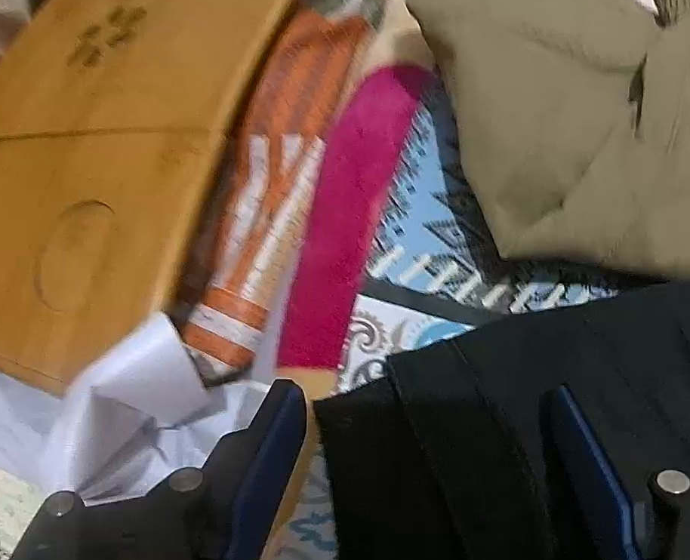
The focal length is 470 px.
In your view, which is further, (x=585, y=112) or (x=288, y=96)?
(x=288, y=96)

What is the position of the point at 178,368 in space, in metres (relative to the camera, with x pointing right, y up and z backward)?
(-0.065, -0.033, -0.168)

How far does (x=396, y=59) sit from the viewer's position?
0.739ft

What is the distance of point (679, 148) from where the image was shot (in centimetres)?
13.2

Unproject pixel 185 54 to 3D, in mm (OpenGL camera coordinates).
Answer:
(-117, 153, -284)

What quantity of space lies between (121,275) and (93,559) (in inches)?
7.53

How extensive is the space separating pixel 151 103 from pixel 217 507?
0.272 metres

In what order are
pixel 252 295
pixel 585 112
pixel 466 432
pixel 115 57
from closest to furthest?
pixel 466 432
pixel 585 112
pixel 252 295
pixel 115 57

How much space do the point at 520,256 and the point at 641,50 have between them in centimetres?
11.2

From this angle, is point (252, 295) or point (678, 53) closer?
point (678, 53)

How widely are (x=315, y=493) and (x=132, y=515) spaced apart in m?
0.063

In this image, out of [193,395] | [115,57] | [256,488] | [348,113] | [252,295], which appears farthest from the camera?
[115,57]

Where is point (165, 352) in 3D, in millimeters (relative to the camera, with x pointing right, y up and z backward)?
(-70, -27, -169)

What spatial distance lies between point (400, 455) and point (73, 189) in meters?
0.255

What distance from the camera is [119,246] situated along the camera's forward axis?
0.233 meters

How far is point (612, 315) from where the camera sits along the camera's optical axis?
4.81 inches

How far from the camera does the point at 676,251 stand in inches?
5.00

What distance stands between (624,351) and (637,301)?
0.020 m

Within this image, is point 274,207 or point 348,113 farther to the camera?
point 274,207

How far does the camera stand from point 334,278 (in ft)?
0.538

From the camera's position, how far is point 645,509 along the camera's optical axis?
0.057 metres

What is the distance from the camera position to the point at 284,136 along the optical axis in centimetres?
29.0

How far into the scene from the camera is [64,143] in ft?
0.896
